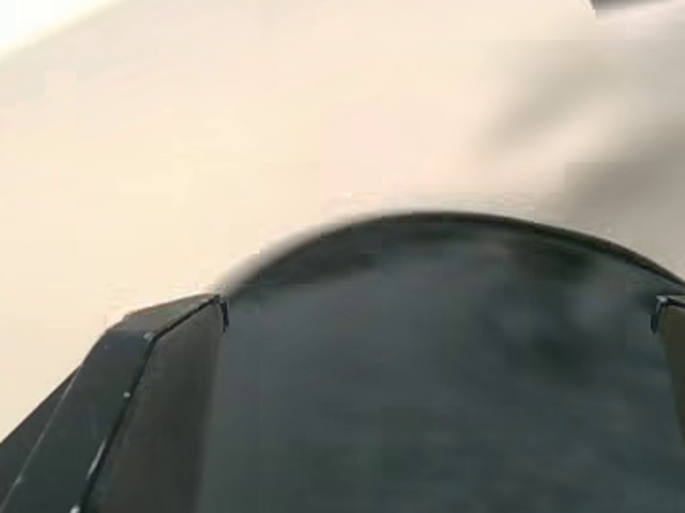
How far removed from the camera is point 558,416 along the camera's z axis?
0.21 m

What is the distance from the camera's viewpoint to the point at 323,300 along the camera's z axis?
25.5cm

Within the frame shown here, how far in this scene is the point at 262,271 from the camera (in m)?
0.28

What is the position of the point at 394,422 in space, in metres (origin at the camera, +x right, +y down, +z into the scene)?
(0.015, 0.047, 0.212)

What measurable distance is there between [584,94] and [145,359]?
0.33m

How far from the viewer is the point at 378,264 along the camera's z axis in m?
0.27

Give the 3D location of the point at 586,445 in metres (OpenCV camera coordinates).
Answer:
(0.066, 0.051, 0.200)

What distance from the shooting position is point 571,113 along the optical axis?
0.35m

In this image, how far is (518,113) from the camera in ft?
1.17

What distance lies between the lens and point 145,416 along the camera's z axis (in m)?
0.07

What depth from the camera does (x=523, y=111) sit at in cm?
35.6

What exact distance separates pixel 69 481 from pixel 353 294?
0.639 ft

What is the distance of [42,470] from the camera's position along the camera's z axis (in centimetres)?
6.4

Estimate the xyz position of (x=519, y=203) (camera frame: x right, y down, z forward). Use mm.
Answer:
(71, -21, 299)

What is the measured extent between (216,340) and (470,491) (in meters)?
0.12

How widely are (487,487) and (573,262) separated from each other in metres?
0.10
